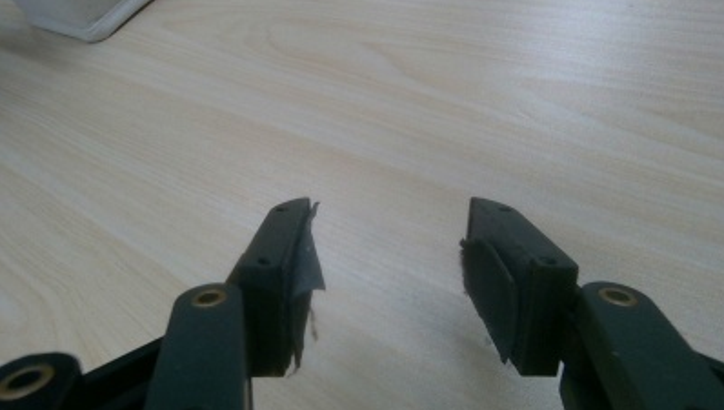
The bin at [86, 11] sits 263mm from the camera.
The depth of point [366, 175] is 165mm.
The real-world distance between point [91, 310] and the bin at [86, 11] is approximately 220mm.
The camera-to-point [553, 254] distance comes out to 73mm.
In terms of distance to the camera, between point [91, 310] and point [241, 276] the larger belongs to point [91, 310].
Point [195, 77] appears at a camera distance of 228mm.
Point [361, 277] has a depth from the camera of 141mm.
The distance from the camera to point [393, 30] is 216mm.
